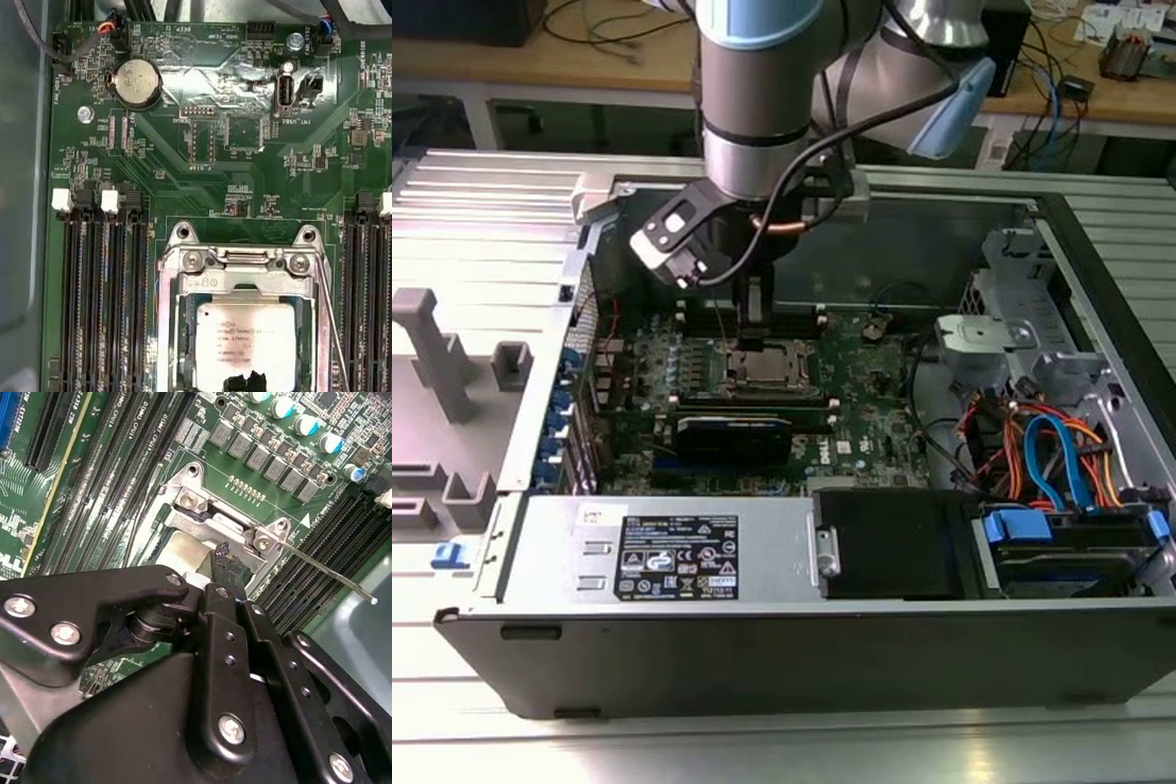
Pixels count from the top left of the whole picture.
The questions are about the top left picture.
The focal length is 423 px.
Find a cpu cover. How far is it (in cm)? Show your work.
Position in the image: (170, 315)
Opposite edges: (157, 327), (336, 331)
Span in pixels = √((336 - 157)² + (331 - 327)²) = 179 px
Real span ≈ 7.9 cm
Depth = focal length · real span / span in pixels = 423 · 7.9 / 179 = 18.7 cm
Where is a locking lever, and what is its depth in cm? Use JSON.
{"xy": [333, 326], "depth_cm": 18.2}
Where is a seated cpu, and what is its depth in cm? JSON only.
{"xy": [245, 337], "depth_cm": 17.8}
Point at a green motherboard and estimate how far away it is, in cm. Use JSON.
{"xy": [224, 156], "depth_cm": 18.9}
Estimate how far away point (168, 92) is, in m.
0.191
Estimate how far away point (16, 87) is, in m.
0.167
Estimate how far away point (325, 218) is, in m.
0.188
